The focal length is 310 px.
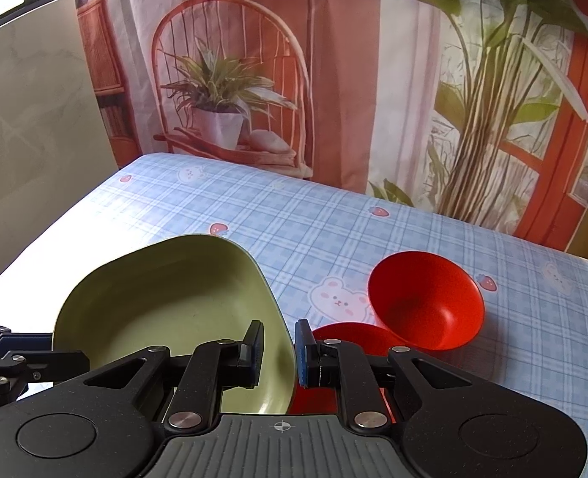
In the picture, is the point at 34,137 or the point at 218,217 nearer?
the point at 218,217

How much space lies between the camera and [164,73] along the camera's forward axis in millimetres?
632

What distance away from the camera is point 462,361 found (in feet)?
0.890

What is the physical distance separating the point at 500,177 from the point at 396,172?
0.187 m

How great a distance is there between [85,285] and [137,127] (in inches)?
31.75

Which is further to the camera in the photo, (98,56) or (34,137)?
(34,137)

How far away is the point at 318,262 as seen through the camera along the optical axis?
15.02 inches

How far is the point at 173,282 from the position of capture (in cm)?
18.6

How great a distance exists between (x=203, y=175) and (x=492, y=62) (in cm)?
51.1

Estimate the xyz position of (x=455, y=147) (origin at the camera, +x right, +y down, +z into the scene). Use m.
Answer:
(0.258, -0.147, 0.444)

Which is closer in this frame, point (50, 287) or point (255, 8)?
point (50, 287)

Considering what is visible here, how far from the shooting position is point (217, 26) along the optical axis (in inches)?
19.43

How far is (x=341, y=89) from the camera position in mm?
487

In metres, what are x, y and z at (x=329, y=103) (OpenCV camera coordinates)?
(0.063, -0.236, 0.516)

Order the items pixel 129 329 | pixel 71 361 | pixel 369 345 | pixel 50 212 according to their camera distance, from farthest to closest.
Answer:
1. pixel 50 212
2. pixel 369 345
3. pixel 129 329
4. pixel 71 361

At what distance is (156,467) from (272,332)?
4.56 inches

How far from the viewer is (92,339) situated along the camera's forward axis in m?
0.161

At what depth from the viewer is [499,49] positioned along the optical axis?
31.0 cm

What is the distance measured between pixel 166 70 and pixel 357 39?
45.4 cm

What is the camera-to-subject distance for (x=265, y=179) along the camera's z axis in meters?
0.531

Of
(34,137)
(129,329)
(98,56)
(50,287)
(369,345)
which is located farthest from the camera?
(34,137)

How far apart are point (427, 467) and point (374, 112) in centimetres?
52.5

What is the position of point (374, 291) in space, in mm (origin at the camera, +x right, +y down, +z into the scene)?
(77, 50, 293)
